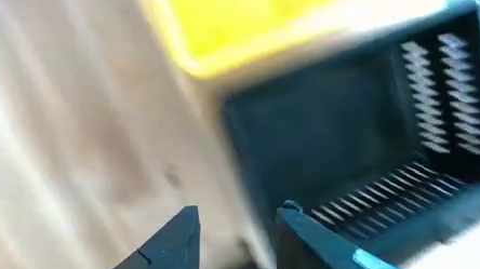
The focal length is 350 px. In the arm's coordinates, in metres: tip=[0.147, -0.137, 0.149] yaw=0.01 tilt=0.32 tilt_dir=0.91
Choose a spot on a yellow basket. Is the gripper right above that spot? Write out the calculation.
Yellow basket: pixel (234, 11)
Spot straight below the gripper: (174, 160)
Offset right in the picture ≈ 0.045 m
Offset up in the picture ≈ 0.115 m
Picture right, in the arm's axes = (cos(yaw), sin(yaw)) = (cos(0.01), sin(0.01)) = (1.000, 0.010)
Picture up, in the arm's axes = (-sin(yaw), cos(yaw)) = (-0.010, 1.000)
Move = offset right · picture right + offset up · picture up = 0.045 · (1.000, 0.010) + 0.115 · (-0.010, 1.000) = (0.044, 0.115) m
Target = tip + move = (0.147, -0.137) + (0.044, 0.115) = (0.191, -0.022) m
Length of the move = √(0.044² + 0.115²) = 0.123 m
Lined up (within 0.02 m)? 0.123 ≥ 0.02, so no
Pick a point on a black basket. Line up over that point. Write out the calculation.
Black basket: pixel (363, 133)
Spot straight below the gripper: (174, 160)
Offset right in the picture ≈ 0.167 m
Offset up in the picture ≈ 0.020 m
Picture right, in the arm's axes = (cos(yaw), sin(yaw)) = (cos(0.01), sin(0.01)) = (1.000, 0.010)
Picture up, in the arm's axes = (-sin(yaw), cos(yaw)) = (-0.010, 1.000)
Move = offset right · picture right + offset up · picture up = 0.167 · (1.000, 0.010) + 0.020 · (-0.010, 1.000) = (0.167, 0.022) m
Target = tip + move = (0.147, -0.137) + (0.167, 0.022) = (0.314, -0.115) m
Length of the move = √(0.167² + 0.022²) = 0.168 m
Lined up before moving (within 0.02 m)? 0.168 ≥ 0.02, so no
